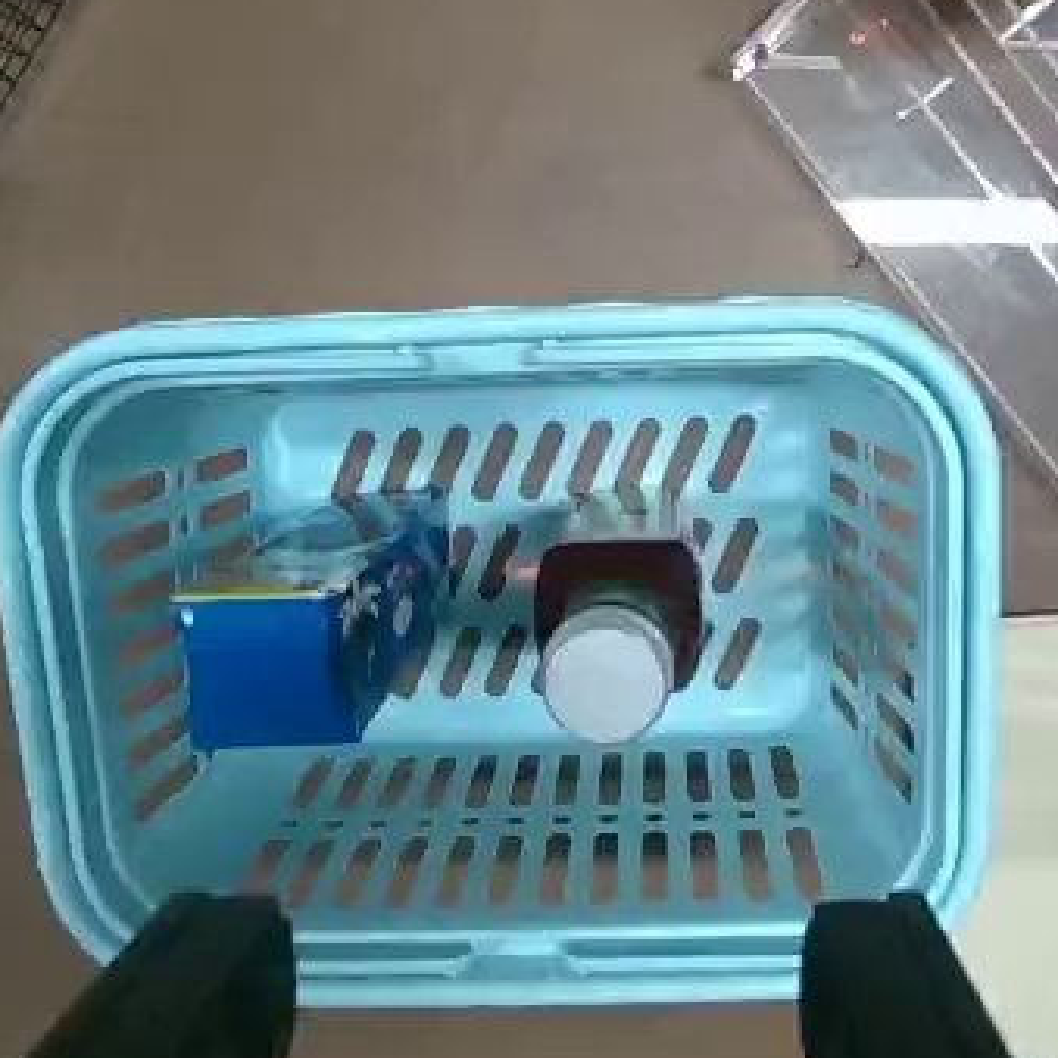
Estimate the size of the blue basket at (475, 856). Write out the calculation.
Actual size ≈ 31.9 cm
Edges: (10, 675), (992, 641)
Apparent size = √((992 - 10)² + (675 - 641)²) = 983 px
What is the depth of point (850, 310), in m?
0.366
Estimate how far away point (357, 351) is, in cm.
37.7
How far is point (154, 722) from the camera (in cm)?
45.6
